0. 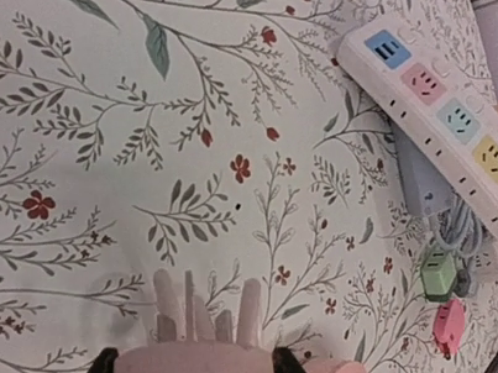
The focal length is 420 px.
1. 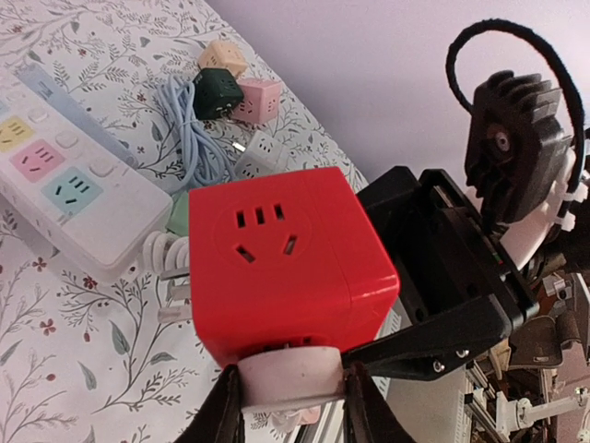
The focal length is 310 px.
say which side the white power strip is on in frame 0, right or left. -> right
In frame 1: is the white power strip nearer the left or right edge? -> left
